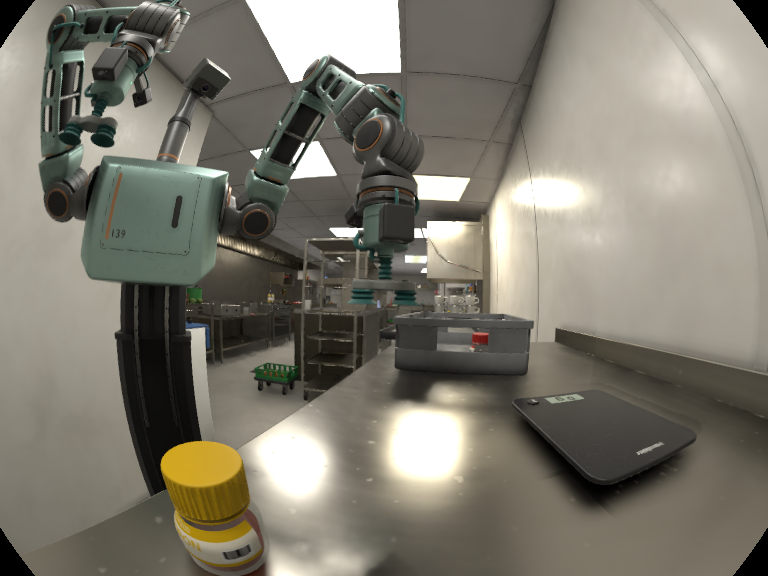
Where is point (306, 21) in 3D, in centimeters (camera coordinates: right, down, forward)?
(-31.7, -108.9, 70.1)

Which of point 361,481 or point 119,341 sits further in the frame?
point 119,341

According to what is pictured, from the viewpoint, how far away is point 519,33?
2.238 ft

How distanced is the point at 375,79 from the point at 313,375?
305.7 centimetres

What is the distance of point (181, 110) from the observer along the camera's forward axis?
1.417ft

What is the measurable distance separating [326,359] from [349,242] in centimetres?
122.3

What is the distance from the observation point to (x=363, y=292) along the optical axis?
27.6 cm

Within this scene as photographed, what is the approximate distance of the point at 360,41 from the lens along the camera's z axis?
0.844 metres

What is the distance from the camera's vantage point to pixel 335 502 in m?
0.157

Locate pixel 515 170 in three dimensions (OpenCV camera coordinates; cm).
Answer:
(90.6, -81.0, 161.0)

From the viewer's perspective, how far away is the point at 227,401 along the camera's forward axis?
2.176 meters

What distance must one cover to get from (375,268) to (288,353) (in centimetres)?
225.6

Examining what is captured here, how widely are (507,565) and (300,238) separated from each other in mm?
5176

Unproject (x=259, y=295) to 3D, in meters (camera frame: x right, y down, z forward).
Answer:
(-2.921, 0.176, 5.946)

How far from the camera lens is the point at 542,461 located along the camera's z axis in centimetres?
19.4

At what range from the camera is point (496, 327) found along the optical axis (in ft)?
1.735

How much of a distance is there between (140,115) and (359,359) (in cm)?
302.0

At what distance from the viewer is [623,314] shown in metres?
0.526

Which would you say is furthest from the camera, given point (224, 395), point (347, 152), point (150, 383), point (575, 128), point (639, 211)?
point (224, 395)

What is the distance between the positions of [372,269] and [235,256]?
9.201 ft

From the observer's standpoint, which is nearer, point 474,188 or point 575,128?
point 575,128

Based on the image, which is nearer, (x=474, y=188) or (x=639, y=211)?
(x=639, y=211)

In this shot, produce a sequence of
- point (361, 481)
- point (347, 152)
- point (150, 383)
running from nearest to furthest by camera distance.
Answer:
point (361, 481) → point (150, 383) → point (347, 152)
